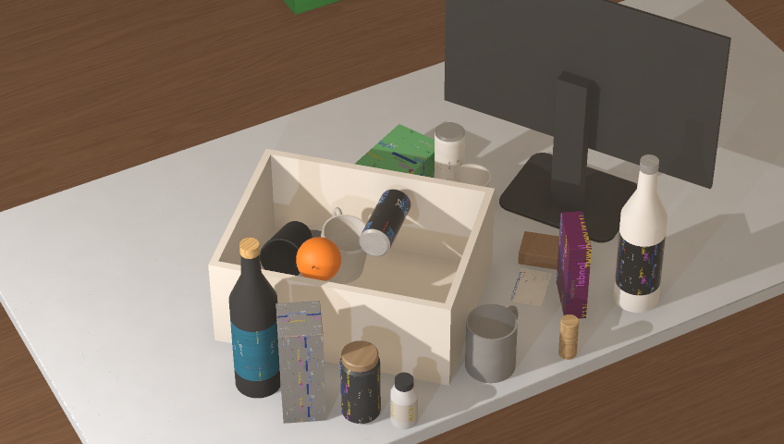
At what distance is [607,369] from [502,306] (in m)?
1.273

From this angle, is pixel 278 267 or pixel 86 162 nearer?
pixel 278 267

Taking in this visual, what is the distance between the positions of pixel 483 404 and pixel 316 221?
1.602 feet

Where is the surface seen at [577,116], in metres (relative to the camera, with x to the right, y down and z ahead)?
(0.314, -0.180, 3.567)

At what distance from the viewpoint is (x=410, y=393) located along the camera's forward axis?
3.282 m

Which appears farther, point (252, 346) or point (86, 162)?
point (86, 162)

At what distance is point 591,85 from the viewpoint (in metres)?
3.535

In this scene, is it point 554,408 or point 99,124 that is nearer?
point 554,408

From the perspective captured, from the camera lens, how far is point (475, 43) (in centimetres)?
361.9

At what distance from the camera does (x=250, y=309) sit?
10.665ft

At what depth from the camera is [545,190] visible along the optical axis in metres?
3.738

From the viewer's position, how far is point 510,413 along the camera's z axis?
4.520 m

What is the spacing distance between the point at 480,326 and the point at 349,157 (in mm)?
541

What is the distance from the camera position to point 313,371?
3264 millimetres

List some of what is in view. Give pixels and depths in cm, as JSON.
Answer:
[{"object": "card", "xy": [531, 287], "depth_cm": 356.6}, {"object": "can", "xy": [448, 149], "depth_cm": 366.4}]

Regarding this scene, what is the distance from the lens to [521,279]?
357.9cm

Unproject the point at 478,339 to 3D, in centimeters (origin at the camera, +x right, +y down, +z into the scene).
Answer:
(13.7, 18.7, 334.3)

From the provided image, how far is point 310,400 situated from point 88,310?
0.462 m
